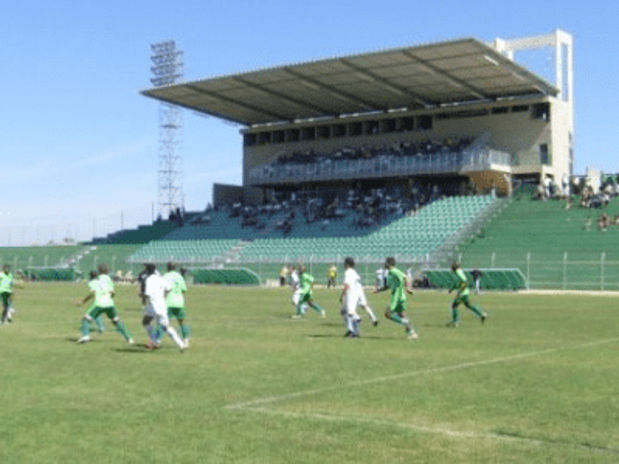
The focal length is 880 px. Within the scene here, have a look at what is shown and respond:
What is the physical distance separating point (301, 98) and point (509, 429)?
6115 centimetres

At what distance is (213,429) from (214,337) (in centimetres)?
1169

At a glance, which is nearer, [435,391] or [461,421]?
[461,421]

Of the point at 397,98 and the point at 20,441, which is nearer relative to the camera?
the point at 20,441

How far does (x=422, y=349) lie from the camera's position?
17.6 metres

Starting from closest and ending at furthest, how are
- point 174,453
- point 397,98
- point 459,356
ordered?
point 174,453 → point 459,356 → point 397,98

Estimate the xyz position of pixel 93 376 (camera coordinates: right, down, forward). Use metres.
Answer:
(-3.34, 2.24, 13.60)

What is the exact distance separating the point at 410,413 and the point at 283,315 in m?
19.1

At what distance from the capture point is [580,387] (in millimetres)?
12121

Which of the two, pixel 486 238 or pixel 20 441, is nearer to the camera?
pixel 20 441

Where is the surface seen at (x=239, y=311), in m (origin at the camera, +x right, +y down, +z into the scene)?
(-2.53, 2.87, 31.78)

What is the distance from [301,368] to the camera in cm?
1446

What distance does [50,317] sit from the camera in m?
28.8

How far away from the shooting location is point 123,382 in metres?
12.9

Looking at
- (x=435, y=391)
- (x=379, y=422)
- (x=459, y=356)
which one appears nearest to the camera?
(x=379, y=422)

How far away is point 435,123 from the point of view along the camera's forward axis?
6986 centimetres

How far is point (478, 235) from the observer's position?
187 feet

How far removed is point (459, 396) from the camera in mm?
11340

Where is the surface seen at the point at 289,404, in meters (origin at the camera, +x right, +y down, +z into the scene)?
(-0.25, 2.12, 10.76)

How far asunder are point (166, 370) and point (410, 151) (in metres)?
55.4

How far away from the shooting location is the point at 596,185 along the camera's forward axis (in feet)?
209

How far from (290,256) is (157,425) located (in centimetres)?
5189

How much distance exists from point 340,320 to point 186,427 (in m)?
18.0
